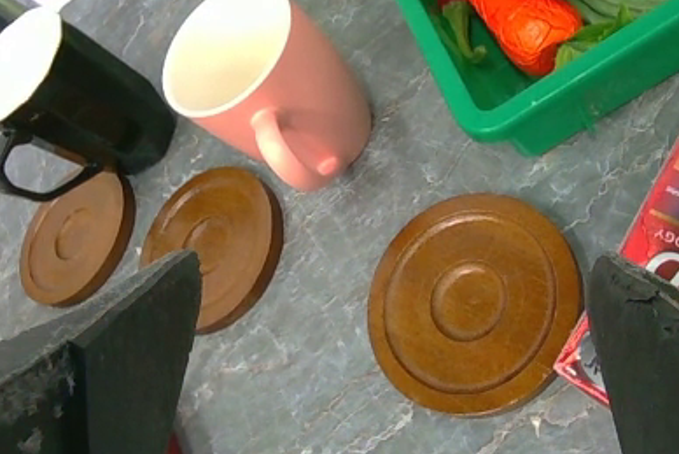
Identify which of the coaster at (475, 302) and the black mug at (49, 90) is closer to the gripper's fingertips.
The coaster.
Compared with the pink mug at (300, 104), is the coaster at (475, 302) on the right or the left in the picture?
Right.
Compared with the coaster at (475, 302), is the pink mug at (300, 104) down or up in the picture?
Up.
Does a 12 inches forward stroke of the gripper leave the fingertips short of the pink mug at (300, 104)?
No.
